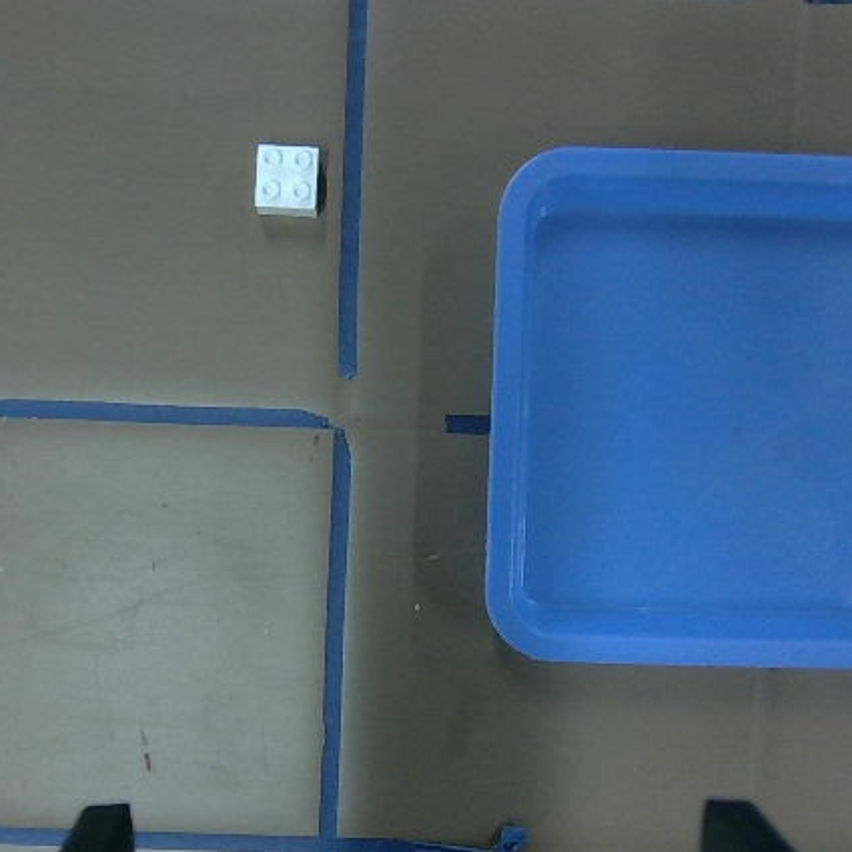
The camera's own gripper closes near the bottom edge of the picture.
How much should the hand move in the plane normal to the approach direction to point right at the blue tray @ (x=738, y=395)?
right by 202 millimetres, up by 66 millimetres
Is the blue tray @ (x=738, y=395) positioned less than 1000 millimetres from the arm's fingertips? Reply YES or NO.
YES
